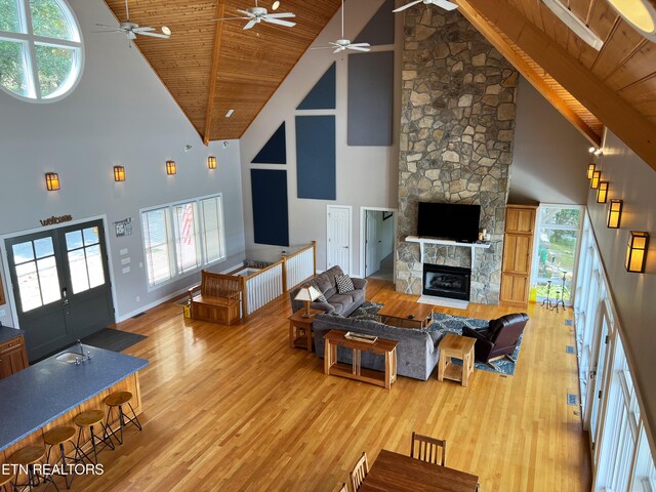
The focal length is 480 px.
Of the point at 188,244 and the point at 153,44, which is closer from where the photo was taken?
the point at 153,44

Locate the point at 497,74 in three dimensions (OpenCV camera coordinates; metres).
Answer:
(3.42, -3.47, 9.61)

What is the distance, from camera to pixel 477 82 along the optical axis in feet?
32.2

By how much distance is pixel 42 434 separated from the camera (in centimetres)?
550

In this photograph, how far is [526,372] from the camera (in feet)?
25.7

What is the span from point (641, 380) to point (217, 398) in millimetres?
5645

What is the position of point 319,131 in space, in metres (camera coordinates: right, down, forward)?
(-0.22, -2.89, 12.04)

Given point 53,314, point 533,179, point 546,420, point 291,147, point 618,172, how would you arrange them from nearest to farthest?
point 618,172 < point 546,420 < point 53,314 < point 533,179 < point 291,147

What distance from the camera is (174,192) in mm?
11180

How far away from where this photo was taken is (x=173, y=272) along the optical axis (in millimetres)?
11445

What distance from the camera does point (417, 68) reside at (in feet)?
33.5

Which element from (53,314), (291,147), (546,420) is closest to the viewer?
(546,420)

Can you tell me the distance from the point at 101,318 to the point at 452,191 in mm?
7861

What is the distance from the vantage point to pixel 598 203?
23.7ft

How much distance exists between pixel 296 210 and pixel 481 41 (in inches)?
237

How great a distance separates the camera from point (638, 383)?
10.7ft

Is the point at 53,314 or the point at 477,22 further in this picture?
the point at 53,314

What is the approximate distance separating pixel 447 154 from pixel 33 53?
8.00 m

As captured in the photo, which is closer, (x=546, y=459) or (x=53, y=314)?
(x=546, y=459)

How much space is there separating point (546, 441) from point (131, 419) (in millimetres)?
5532

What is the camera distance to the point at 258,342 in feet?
29.6

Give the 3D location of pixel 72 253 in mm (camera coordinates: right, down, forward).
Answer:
(-4773, 143, 8883)

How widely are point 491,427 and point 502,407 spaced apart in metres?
0.58
